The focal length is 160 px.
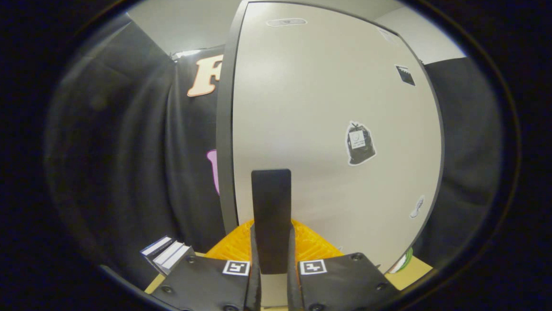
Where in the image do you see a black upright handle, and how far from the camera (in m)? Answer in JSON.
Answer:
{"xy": [272, 202], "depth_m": 0.119}

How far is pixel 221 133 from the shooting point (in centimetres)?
14.7

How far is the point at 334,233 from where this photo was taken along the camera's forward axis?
0.155 m

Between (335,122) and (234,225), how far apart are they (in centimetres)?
16.4

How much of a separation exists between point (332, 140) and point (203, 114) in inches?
28.01

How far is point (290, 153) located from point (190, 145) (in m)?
0.668

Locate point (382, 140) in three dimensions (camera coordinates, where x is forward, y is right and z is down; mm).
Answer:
(155, 127, -20)

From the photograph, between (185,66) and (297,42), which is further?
(185,66)

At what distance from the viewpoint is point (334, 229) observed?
0.508 feet

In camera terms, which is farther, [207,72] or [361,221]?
[207,72]

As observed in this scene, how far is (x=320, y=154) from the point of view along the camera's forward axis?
151 mm

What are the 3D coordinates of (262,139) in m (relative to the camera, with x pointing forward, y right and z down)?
(0.148, -0.013, -0.017)

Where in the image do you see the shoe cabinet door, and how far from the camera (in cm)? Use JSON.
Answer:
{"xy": [328, 112], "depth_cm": 15.0}

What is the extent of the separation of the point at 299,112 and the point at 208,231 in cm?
77.1

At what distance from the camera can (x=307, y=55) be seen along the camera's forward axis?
14.7cm

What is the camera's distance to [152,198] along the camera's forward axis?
1.736ft

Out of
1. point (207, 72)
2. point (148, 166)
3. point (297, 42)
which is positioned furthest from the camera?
point (207, 72)

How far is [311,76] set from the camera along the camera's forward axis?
5.83 inches

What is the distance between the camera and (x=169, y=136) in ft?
2.123
